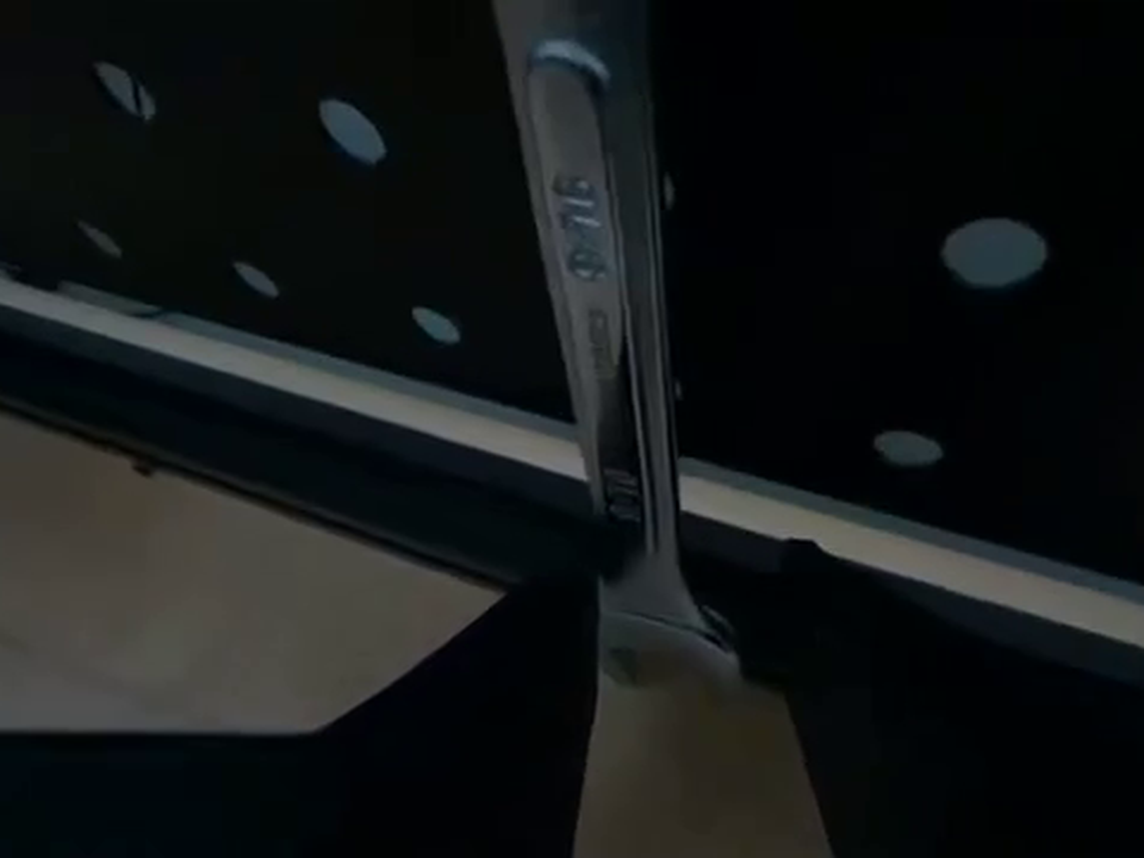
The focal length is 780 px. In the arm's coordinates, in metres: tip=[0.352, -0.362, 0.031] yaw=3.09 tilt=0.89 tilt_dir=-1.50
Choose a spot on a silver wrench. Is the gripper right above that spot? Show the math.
Silver wrench: at (608, 358)
Going straight down, the gripper lands at: (683, 563)
Offset right in the image ≈ -0.003 m
Offset up in the image ≈ 0.006 m
Image right, in the arm's axes = (cos(yaw), sin(yaw)) = (cos(3.09), sin(3.09)) = (-0.999, 0.052)
Image up, in the arm's axes = (-sin(yaw), cos(yaw)) = (-0.052, -0.999)
Move = offset right × image right + offset up × image up = -0.003 × (-0.999, 0.052) + 0.006 × (-0.052, -0.999) = (0.003, -0.006) m
Goal = tip + move = (0.352, -0.362) + (0.003, -0.006) = (0.355, -0.368) m
Length of the move = √(0.003² + (-0.006)²) = 0.007 m
Lined up (within 0.02 m)? 0.007 < 0.02, so yes
